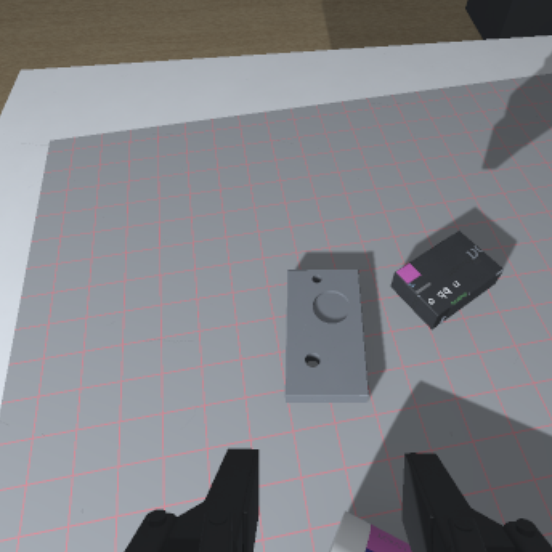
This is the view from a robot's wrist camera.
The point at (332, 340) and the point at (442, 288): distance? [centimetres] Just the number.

9.3

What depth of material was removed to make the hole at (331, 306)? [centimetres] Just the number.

0.3

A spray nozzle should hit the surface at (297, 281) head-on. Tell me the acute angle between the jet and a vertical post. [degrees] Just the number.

0

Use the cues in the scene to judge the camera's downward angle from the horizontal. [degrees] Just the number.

57

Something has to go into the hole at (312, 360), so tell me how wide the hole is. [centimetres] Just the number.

1.1

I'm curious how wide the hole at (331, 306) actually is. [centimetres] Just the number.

2.8

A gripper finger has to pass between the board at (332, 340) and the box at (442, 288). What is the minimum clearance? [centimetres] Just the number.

2.7

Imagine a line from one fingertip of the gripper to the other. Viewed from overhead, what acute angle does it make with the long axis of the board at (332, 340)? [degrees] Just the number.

89

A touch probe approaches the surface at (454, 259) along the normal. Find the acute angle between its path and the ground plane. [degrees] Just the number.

90

